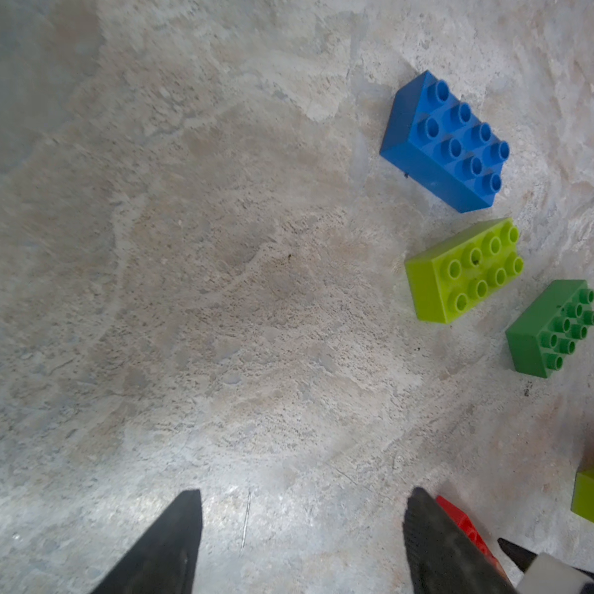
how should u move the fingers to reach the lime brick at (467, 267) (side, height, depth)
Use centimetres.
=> To get to the lime brick at (467, 267): 8.0 cm to the right, 3.3 cm up and 9.1 cm forward.
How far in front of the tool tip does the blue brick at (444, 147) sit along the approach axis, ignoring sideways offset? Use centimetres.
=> Estimated 10.1 cm.
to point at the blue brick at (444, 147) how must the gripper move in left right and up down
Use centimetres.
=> Correction is 6.3 cm to the right and 8.2 cm up.
